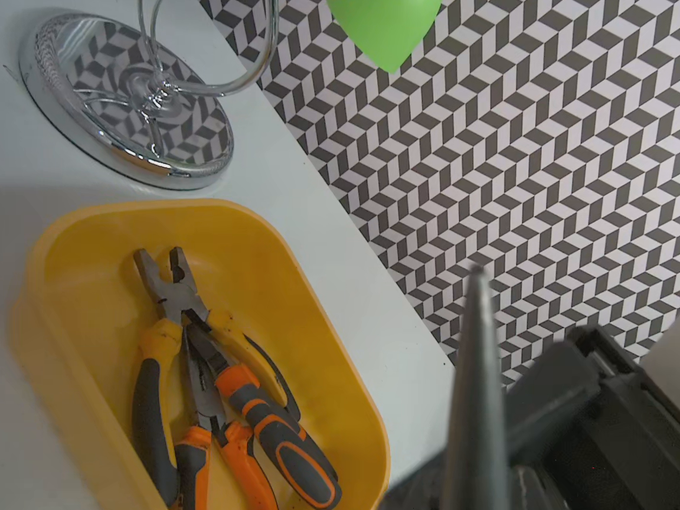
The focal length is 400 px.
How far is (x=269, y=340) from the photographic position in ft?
1.245

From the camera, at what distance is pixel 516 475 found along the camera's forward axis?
0.263ft

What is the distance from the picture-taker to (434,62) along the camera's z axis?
50.3 centimetres

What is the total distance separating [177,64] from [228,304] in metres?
0.247

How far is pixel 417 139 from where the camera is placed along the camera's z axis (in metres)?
0.550

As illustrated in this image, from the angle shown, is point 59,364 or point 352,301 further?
point 352,301

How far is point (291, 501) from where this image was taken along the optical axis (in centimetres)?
32.9

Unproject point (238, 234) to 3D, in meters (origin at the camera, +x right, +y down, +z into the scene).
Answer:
(-0.076, -0.014, 0.358)

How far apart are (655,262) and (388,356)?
39.7cm

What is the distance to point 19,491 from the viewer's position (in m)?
0.251

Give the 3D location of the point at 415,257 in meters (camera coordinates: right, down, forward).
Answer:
(0.123, 0.005, 0.616)

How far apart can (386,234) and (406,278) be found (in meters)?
0.076

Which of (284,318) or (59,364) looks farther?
(284,318)

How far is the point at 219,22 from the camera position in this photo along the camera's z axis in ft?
1.949

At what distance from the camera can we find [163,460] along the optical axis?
279 mm

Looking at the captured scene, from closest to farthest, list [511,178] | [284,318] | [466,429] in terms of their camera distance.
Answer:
[466,429] < [284,318] < [511,178]

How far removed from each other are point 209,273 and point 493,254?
382 mm

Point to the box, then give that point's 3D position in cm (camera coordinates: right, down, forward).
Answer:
(98,347), at (-14.2, 5.5, 30.1)
